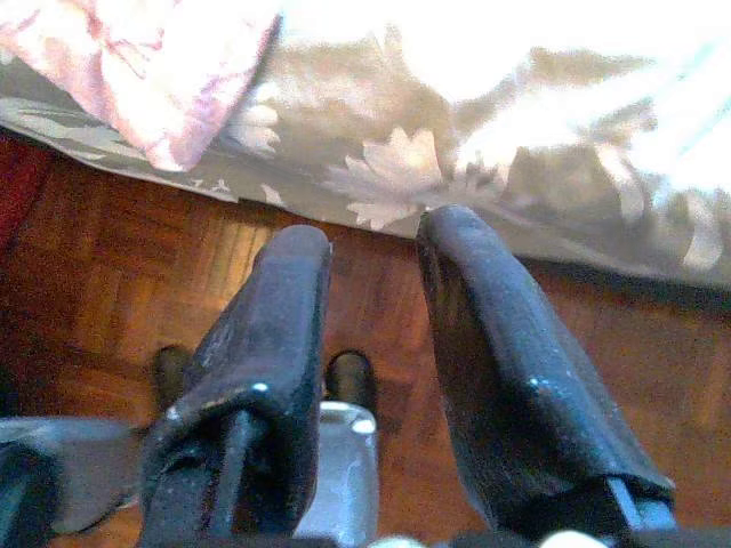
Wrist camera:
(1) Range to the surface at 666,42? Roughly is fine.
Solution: I'd say 0.23 m.
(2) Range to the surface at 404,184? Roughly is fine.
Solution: I'd say 0.31 m.
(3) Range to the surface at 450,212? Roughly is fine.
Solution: I'd say 0.09 m.
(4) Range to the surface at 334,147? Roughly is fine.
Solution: I'd say 0.29 m.
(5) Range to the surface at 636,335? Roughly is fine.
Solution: I'd say 0.69 m.
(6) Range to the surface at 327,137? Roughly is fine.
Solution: I'd say 0.28 m.
